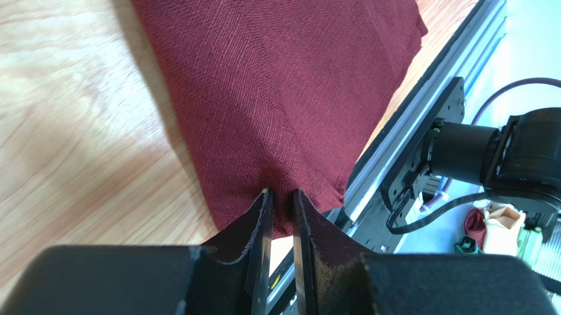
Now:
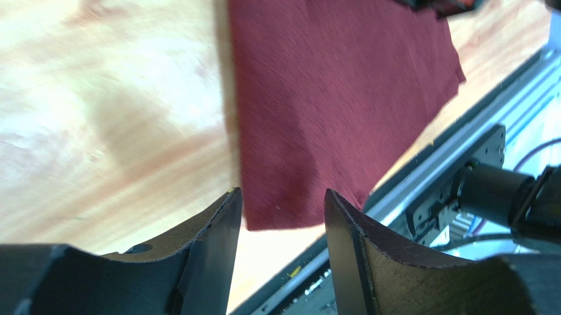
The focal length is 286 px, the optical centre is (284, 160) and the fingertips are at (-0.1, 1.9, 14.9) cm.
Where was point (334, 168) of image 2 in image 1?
[306, 162]
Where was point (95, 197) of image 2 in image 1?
out of view
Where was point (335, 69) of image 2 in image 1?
[290, 51]
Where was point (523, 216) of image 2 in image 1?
[494, 174]
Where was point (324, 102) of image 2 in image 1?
[284, 93]
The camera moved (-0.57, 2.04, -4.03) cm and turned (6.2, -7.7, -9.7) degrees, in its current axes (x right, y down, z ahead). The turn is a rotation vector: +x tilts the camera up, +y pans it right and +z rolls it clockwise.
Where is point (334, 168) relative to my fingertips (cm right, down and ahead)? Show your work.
In image 1: (306, 162)
Lens distortion: small
Without the rotation = (306, 162) rotated by (-6.2, 7.7, 9.7) degrees = (342, 200)
Disparity in y = 200 - 168 = 32 px
Pixels from centre = 200 - 160 = 40 px
Depth = (focal length × move down - pixels from centre × move ahead) / disparity = (286 × 2.04 - 40 × (-4.03)) / 32 = (583.44 - (-161.2)) / 32 = 744.64 / 32 = 23.3 cm
Right of the camera = (x - centre x) × depth / focal length = (334 - 284) × 23.3 / 286 = 4.1 cm
Down from the camera = (y - centre y) × depth / focal length = (168 - 160) × 23.3 / 286 = 0.7 cm
From the fingertips = (right, down, depth) - fingertips = (4.1, 0.7, 23.3) - (-0.1, 1.9, 14.9) = (4.2, -1.2, 8.4) cm
Would closing now pinch that exact spot? no
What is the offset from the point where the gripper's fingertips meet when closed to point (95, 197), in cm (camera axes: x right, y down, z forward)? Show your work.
In image 1: out of view, so can't triangulate
Depth by eye ≈ 14.3 cm
Right of the camera ≈ -9.6 cm
Down from the camera ≈ 1.9 cm
From the fingertips = (right, down, depth) - fingertips = (-9.6, 1.9, 14.3) - (-0.1, 1.9, 14.9) = (-9.5, 0.0, -0.6) cm
Would closing now pinch that exact spot? no
